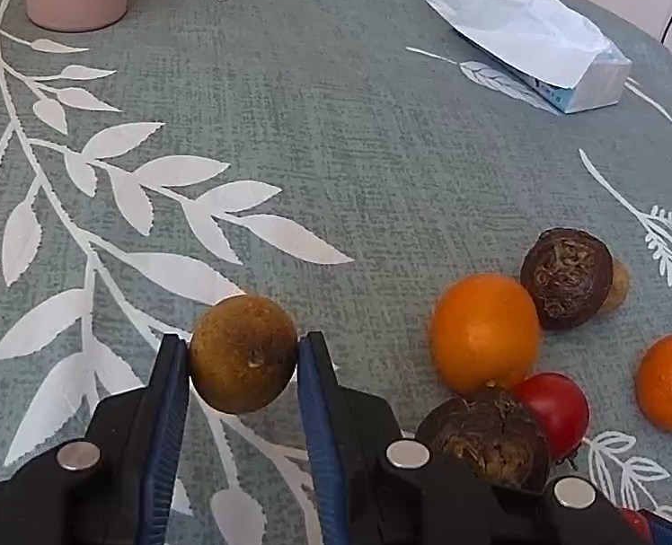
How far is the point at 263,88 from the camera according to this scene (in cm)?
26.5

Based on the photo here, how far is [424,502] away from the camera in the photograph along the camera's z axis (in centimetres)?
7.4

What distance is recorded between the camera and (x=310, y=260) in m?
0.202

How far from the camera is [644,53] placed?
506 mm

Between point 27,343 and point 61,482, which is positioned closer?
point 61,482

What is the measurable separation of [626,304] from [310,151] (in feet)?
0.547

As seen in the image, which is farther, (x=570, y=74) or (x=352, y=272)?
(x=570, y=74)

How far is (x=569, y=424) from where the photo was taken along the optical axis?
0.515ft

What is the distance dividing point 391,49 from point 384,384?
24.4cm

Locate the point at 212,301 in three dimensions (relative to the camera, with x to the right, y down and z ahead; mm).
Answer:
(-40, 10, 177)

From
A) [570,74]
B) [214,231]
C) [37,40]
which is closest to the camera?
[214,231]

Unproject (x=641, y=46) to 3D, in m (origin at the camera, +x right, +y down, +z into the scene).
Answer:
(0.352, -0.233, 0.512)

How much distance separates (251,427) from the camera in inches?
6.00

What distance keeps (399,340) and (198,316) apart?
68mm

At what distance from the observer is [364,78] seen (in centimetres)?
29.7

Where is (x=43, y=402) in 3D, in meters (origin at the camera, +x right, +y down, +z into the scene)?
(-0.079, 0.038, 0.135)

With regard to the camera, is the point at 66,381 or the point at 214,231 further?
the point at 214,231

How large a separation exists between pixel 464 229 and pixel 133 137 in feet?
0.488

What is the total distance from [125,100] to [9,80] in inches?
2.35

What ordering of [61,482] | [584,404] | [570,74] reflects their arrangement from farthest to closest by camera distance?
[570,74] > [584,404] > [61,482]

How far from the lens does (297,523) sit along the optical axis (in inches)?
5.43

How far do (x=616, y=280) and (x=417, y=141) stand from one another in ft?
0.394

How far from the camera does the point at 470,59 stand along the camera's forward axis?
0.367 metres
